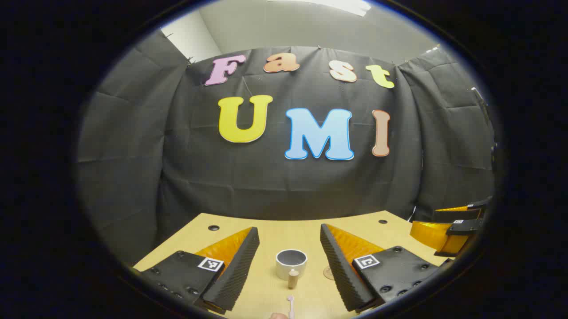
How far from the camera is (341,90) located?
0.629 meters

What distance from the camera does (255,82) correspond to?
0.617m

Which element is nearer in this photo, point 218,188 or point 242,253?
point 242,253

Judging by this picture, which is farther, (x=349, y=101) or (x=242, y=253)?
(x=349, y=101)

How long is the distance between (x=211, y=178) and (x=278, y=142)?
0.386 meters

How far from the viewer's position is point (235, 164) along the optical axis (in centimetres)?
63.7

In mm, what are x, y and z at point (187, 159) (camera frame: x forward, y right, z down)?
(625, -513, -23)

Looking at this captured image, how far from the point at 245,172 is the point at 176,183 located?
442 millimetres

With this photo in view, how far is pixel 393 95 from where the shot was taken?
1.888ft

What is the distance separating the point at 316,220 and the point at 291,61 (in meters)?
1.012

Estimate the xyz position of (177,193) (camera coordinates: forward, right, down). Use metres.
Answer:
(0.635, -0.623, 0.197)

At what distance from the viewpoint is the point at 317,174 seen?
65.1cm

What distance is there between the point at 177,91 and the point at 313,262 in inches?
48.66

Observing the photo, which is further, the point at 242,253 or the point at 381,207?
the point at 381,207

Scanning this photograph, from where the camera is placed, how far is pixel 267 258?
39.1 centimetres

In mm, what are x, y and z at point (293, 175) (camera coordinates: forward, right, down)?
(648, 43, 64)

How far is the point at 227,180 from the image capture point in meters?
0.638

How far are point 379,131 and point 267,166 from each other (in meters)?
0.624

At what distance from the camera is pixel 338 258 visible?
0.075 metres

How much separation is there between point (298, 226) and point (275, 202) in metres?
0.180

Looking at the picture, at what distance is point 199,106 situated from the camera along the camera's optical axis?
2.017ft
